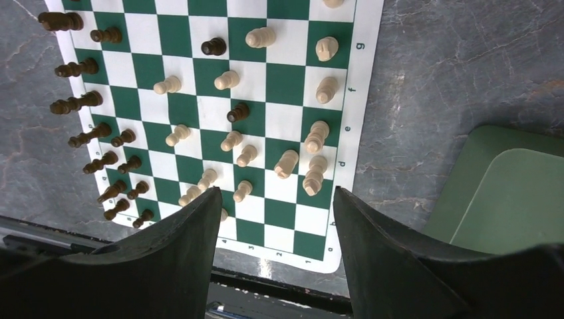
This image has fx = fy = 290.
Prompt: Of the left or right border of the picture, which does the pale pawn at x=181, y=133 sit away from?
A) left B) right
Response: B) right

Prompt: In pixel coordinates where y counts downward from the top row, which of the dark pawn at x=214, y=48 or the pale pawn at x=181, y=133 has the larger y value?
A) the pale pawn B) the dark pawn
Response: A) the pale pawn

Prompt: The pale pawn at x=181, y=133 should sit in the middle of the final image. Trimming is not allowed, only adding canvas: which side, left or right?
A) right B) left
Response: B) left

